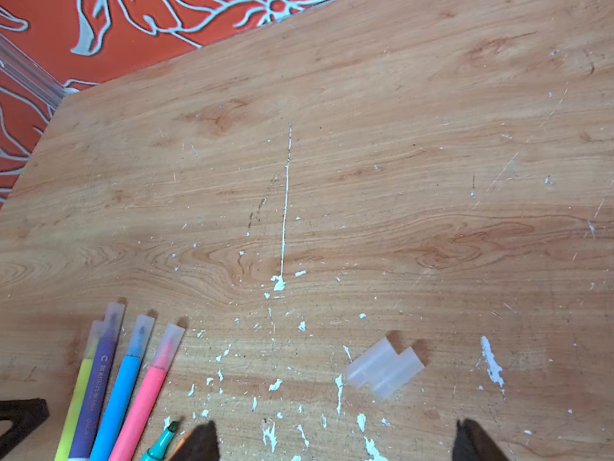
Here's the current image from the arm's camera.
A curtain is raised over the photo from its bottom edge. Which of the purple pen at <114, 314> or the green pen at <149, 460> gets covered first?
the green pen

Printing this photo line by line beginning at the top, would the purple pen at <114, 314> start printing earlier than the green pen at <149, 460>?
yes

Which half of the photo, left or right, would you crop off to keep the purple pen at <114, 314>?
right

